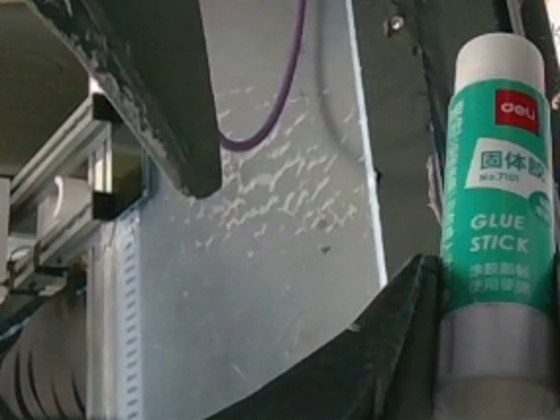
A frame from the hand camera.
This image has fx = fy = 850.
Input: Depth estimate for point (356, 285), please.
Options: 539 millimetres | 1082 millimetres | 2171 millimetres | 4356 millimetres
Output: 539 millimetres
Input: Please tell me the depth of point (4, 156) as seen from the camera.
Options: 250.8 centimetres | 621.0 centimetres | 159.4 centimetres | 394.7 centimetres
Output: 159.4 centimetres
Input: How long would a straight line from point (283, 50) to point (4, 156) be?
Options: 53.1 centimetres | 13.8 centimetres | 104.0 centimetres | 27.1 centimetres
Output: 104.0 centimetres
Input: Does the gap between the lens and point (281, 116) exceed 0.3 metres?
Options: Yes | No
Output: Yes
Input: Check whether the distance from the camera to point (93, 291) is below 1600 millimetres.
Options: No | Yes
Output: Yes
